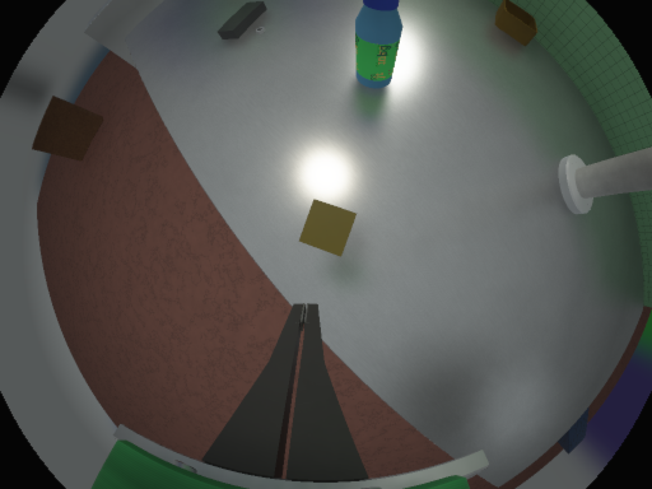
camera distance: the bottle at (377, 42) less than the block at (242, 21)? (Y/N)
Y

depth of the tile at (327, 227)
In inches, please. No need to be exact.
9 inches

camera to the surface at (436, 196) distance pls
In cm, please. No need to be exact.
21 centimeters

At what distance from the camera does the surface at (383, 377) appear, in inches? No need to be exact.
9 inches

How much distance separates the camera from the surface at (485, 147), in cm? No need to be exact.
20 centimeters

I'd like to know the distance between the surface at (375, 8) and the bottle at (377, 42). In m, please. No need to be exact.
0.04 meters

